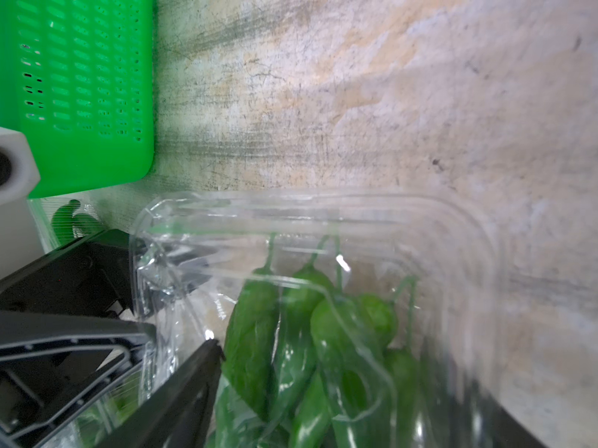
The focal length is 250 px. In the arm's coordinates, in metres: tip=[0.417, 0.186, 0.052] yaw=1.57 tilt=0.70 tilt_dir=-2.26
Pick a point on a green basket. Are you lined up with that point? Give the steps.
Green basket: pixel (59, 56)
Spot straight below the gripper: (365, 315)
Offset right in the picture ≈ -0.175 m
Offset up in the picture ≈ 0.139 m
Picture right, in the arm's axes = (cos(yaw), sin(yaw)) = (cos(1.57), sin(1.57)) = (0.001, 1.000)
Picture up, in the arm's axes = (-sin(yaw), cos(yaw)) = (-1.000, 0.001)
Move = offset right × picture right + offset up × picture up = -0.175 × (0.001, 1.000) + 0.139 × (-1.000, 0.001) = (-0.139, -0.175) m
Target = tip + move = (0.417, 0.186) + (-0.139, -0.175) = (0.278, 0.011) m
Distance to move = √((-0.139)² + (-0.175)²) = 0.223 m
Lined up (within 0.02 m)? 0.223 ≥ 0.02, so no
